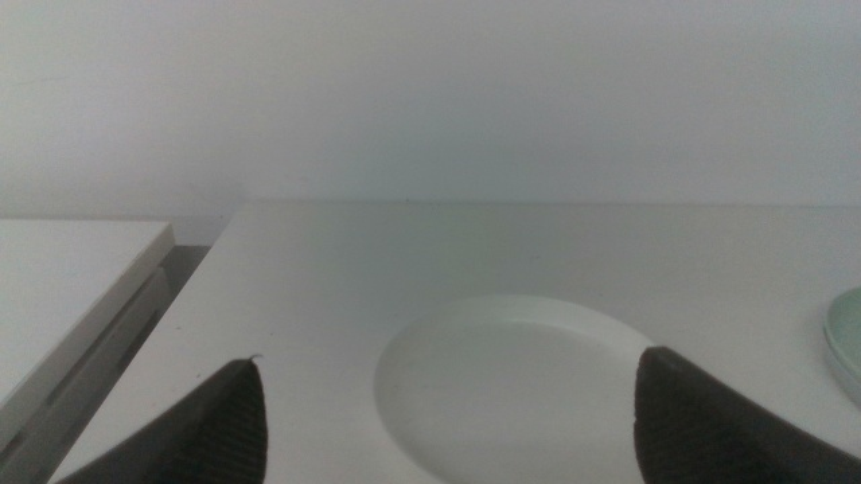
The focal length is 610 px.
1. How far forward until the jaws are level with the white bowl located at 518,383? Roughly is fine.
223 mm
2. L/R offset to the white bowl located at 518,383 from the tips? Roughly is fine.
51 mm right
